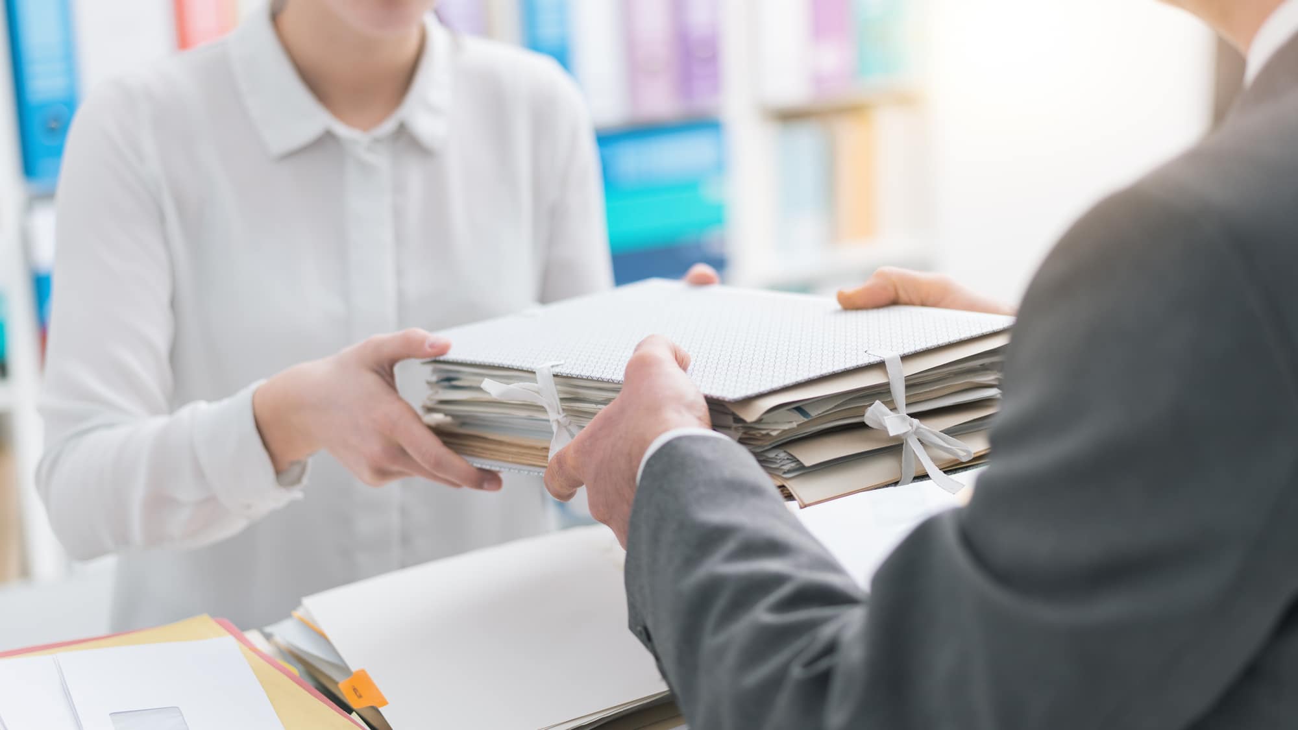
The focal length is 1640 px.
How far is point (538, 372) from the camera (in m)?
0.937
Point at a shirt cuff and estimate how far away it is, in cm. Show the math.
Position in the image: (243, 459)
Edge pixels: (211, 404), (271, 511)
Size in the image = sqrt((271 - 211)^2 + (511 - 404)^2) = 123 px
Physical size ≈ 8.2 cm
Depth = focal length * physical size / size in the image = 1640 * 8.2 / 123 = 109.3 cm
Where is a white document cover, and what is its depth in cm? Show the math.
Position in the image: (710, 335)
Edge pixels: (445, 335), (1010, 324)
Size in the image = sqrt((1010 - 445)^2 + (335 - 324)^2) = 565 px
Physical size ≈ 33.8 cm
Depth = focal length * physical size / size in the image = 1640 * 33.8 / 565 = 98.1 cm
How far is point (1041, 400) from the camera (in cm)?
67.1
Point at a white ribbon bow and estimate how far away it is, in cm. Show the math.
Position in the image: (912, 431)
Edge pixels: (869, 352), (953, 494)
Size in the image = sqrt((953 - 869)^2 + (494 - 352)^2) = 165 px
Physical size ≈ 8.9 cm
Depth = focal length * physical size / size in the image = 1640 * 8.9 / 165 = 88.5 cm
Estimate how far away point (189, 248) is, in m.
1.254
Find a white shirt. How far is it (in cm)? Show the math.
Position in the image: (281, 287)
Edge pixels: (84, 557), (494, 43)
Size in the image = sqrt((494 - 84)^2 + (557 - 43)^2) = 657 px
Physical size ≈ 51.3 cm
Depth = focal length * physical size / size in the image = 1640 * 51.3 / 657 = 128.1 cm
